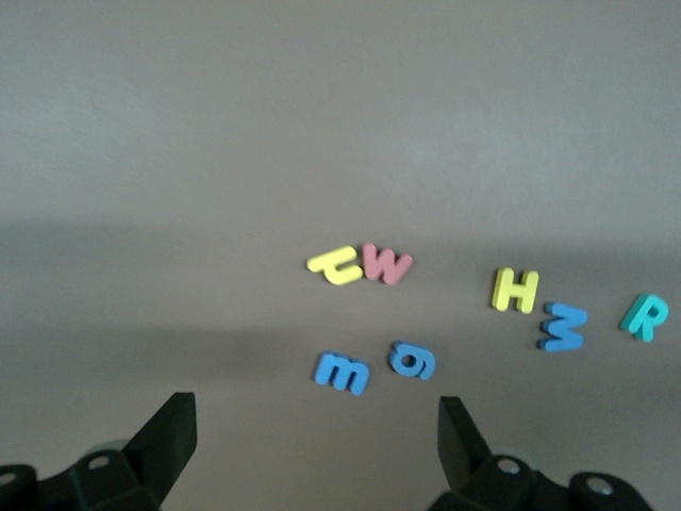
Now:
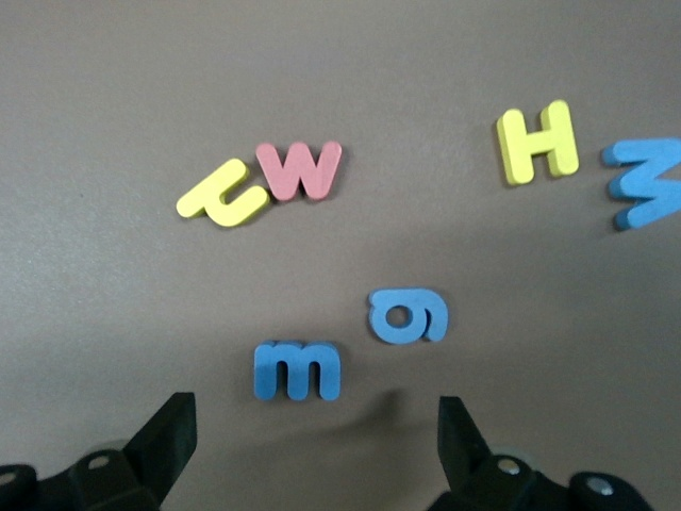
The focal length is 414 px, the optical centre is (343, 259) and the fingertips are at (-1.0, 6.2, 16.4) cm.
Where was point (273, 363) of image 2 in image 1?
[331, 366]
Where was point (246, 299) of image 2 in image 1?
[327, 326]
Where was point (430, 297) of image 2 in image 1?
[428, 355]
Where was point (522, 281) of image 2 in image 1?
[479, 360]
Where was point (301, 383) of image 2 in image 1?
[342, 381]
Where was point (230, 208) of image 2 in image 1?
[338, 273]
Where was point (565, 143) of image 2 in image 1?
[529, 296]
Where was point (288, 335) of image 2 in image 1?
[344, 353]
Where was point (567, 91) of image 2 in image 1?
[541, 267]
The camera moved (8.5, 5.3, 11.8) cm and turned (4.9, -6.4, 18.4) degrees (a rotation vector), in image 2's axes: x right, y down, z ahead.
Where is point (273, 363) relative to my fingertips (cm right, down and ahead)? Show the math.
Match in image 1: (331, 366)
Lens distortion: small
Without the rotation = (331, 366) rotated by (-4.9, 6.4, -18.4) degrees = (418, 396)
Parallax in x = 418 - 273 = 145 px
Pixels from centre = 418 - 343 = 75 px
Depth = (focal length · move right - pixels from centre · move ahead) / parallax = (414 · 8.5 - 75 · 11.8) / 145 = (3519 - 885) / 145 = 2634 / 145 = 18.2 cm
Right of the camera = (x - centre x) · depth / focal length = (273 - 343) · 18.2 / 414 = -3.1 cm
Down from the camera = (y - centre y) · depth / focal length = (363 - 259) · 18.2 / 414 = 4.6 cm
From the fingertips = (right, down, depth) - fingertips = (-3.1, 4.6, 18.2) - (-1.0, 6.2, 16.4) = (-2.1, -1.6, 1.8) cm
Between the fingers? no
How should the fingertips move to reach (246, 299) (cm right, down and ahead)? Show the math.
Match in image 1: (327, 326)
Lens distortion: small
Without the rotation = (327, 326) rotated by (-4.9, 6.4, -18.4) degrees = (401, 357)
Parallax in x = 401 - 246 = 155 px
Pixels from centre = 401 - 343 = 58 px
Depth = (focal length · move right - pixels from centre · move ahead) / parallax = (414 · 8.5 - 58 · 11.8) / 155 = (3519 - 684.4) / 155 = 2834.6 / 155 = 18.3 cm
Right of the camera = (x - centre x) · depth / focal length = (246 - 343) · 18.3 / 414 = -4.3 cm
Down from the camera = (y - centre y) · depth / focal length = (299 - 259) · 18.3 / 414 = 1.8 cm
From the fingertips = (right, down, depth) - fingertips = (-4.3, 1.8, 18.3) - (-1.0, 6.2, 16.4) = (-3.3, -4.4, 1.9) cm
Between the fingers? no
